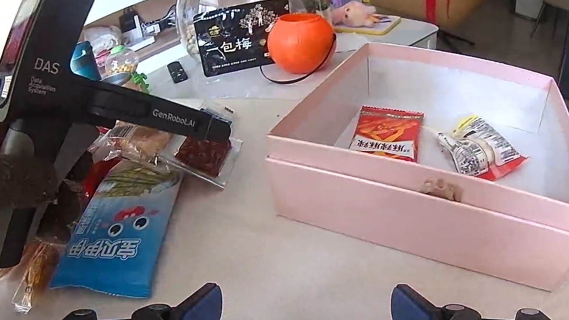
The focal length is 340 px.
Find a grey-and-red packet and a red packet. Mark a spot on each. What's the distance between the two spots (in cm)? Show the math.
Grey-and-red packet: at (480, 149), depth ~ 25.5 cm
Red packet: at (386, 133), depth ~ 29.5 cm
Offset across the image ~ 7.5 cm
Depth offset = 29.5 - 25.5 = 4.0 cm
Straight-line distance = sqrt(offset across the image**2 + depth offset**2) = sqrt(7.5**2 + 4.0**2) = 8.5 cm
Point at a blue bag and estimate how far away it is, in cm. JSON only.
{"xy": [117, 239], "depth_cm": 22.9}
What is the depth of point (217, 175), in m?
0.284
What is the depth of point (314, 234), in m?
0.233
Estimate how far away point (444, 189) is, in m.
0.169
